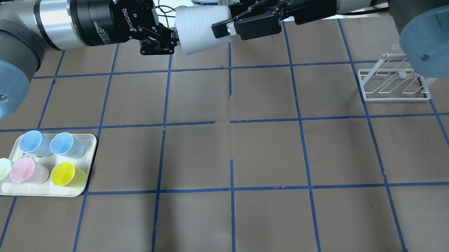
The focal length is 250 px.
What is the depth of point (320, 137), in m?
0.840
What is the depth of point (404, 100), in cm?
87.7
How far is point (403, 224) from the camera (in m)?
0.717
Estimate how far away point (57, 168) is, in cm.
77.6
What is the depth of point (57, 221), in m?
0.771
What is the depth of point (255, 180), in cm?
79.5
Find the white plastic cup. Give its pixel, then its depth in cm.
(194, 30), 38.7 cm
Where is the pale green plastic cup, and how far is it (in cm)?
(5, 165), 79.3 cm
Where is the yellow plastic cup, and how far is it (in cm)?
(66, 174), 80.5 cm
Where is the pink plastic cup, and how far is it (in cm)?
(25, 170), 80.3 cm
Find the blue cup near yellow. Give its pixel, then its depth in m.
(65, 144), 0.842 m
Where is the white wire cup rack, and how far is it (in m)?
(394, 79), 0.898 m
